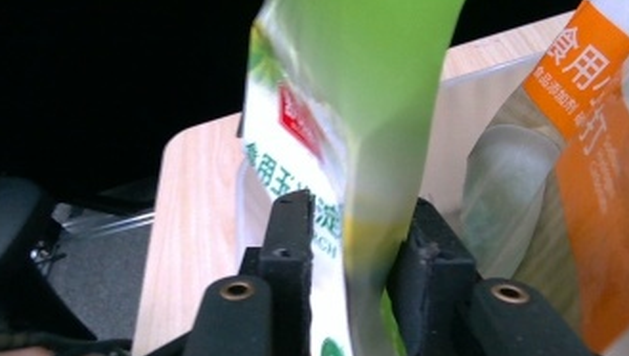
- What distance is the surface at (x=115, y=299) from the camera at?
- About 42.4 inches
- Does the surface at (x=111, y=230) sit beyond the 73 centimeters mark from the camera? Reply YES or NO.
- YES
